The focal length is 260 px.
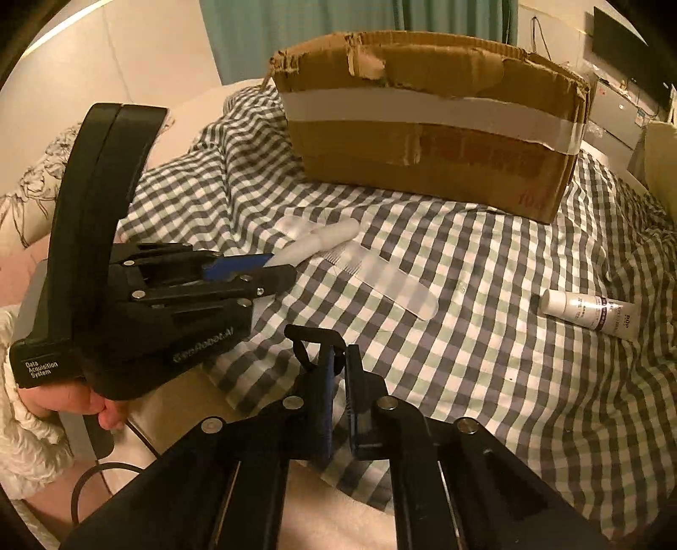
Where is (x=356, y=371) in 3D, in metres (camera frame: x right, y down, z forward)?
(0.006, 0.034, 0.101)

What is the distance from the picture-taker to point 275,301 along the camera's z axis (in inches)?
6.72

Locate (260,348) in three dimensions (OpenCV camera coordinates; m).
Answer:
(-0.049, 0.037, 0.149)

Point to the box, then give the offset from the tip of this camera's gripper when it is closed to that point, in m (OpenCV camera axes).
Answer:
(432,139), offset (0.070, -0.151, 0.041)

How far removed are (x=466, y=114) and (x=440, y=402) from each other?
0.638 ft

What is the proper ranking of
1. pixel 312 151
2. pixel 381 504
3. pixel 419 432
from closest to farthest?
1. pixel 419 432
2. pixel 381 504
3. pixel 312 151

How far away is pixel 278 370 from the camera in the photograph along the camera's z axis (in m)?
0.14

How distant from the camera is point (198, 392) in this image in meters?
0.14

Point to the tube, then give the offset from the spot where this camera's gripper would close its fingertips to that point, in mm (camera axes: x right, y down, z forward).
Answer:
(326, 239), offset (-11, -70, 53)

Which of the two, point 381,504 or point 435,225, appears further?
point 435,225

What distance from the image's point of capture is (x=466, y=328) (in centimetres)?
15.0

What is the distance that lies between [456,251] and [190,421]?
222mm

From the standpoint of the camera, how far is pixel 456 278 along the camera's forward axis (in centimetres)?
17.0

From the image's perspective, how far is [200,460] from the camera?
4.9 centimetres

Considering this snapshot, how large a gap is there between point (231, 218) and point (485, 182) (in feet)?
0.77

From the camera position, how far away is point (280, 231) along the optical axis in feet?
0.67

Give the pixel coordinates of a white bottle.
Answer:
(588, 313)

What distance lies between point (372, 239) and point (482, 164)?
0.377 ft

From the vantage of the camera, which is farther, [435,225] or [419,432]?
[435,225]

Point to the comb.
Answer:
(394,279)

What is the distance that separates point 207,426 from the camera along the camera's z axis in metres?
0.06
